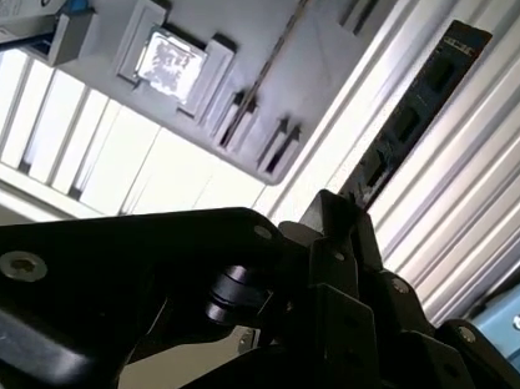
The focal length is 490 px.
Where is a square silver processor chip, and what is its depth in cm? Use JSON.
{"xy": [171, 62], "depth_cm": 31.4}
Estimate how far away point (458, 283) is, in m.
0.42
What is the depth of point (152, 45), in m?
0.31
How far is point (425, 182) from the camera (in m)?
0.38
